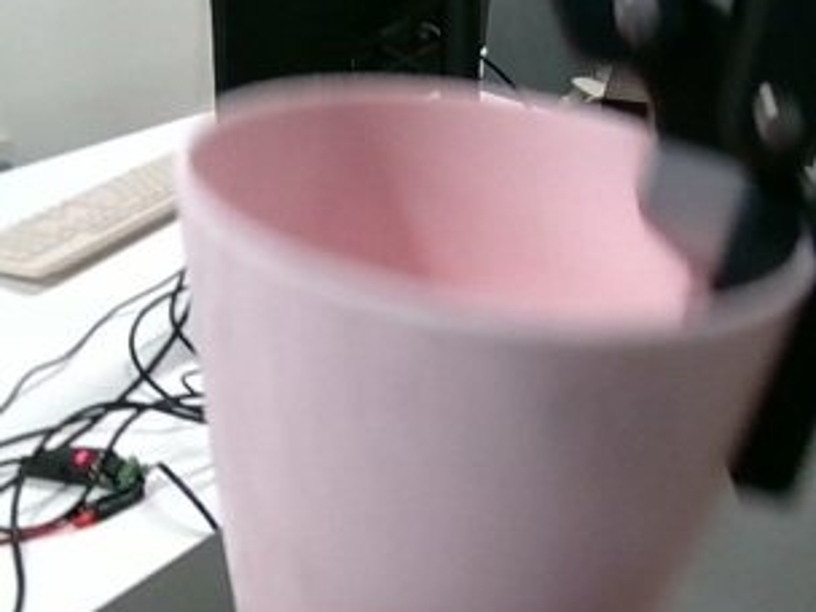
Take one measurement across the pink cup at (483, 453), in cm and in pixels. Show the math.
Real size ≈ 7.2 cm
Opposite edges: (196, 331), (692, 543)
Size in the image = √((692 - 196)² + (543 - 331)²) = 539 px
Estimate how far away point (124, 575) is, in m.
0.71
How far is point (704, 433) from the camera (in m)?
0.13
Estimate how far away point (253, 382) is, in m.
0.12
